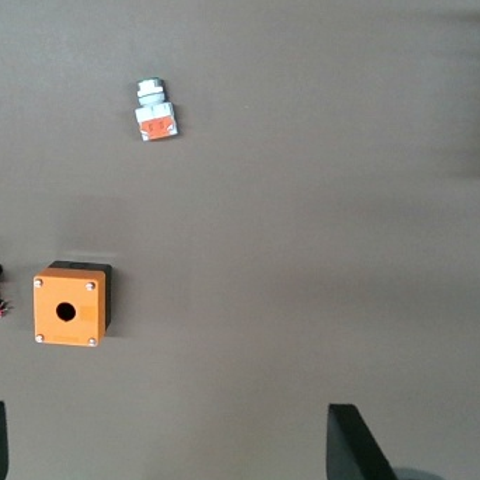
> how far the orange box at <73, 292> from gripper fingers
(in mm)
The distance separating the orange box at <73, 292> from the fingertips is 440 millimetres.
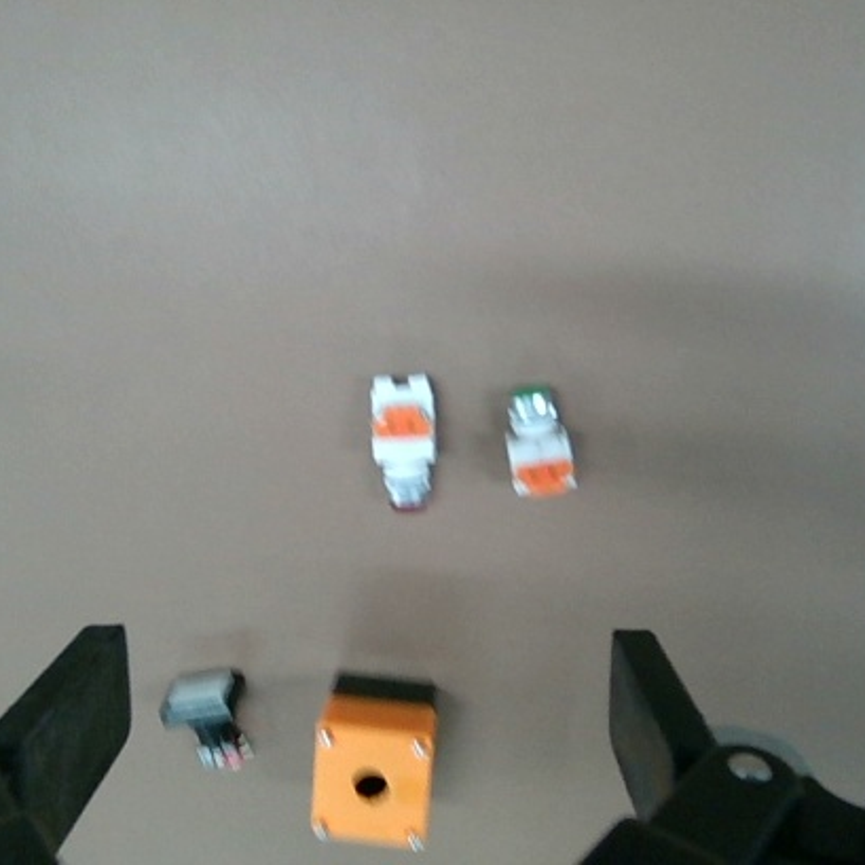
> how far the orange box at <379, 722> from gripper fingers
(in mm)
The distance separating the orange box at <379, 722> from the fingertips is 384 millimetres.
